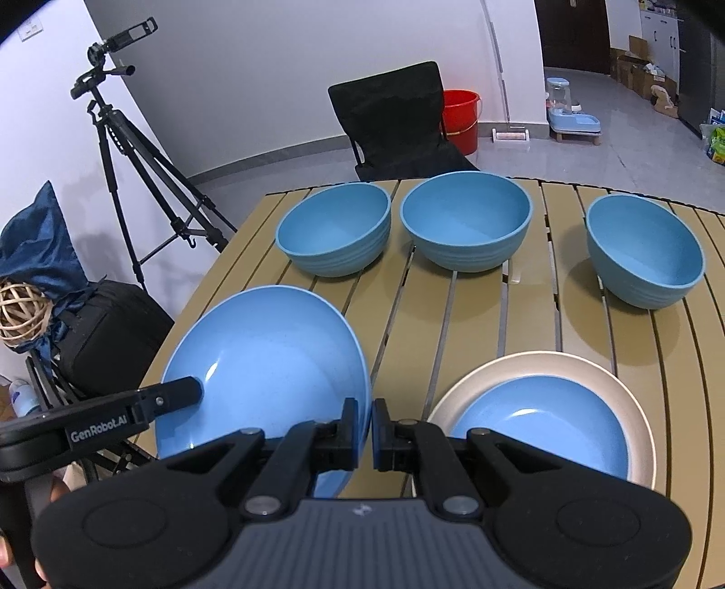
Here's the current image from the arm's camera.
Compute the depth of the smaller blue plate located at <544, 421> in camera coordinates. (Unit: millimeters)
Estimated at 237 millimeters.
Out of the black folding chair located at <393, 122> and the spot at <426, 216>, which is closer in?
That's the spot at <426, 216>.
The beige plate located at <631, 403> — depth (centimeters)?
Roughly 20.2 centimeters from the viewpoint.
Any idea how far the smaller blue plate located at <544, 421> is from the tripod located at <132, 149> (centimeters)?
It comes to 95.8 centimeters.
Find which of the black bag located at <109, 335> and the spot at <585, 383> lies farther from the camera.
That would be the black bag located at <109, 335>.
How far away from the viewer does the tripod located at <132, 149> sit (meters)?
Roughly 0.597 meters.
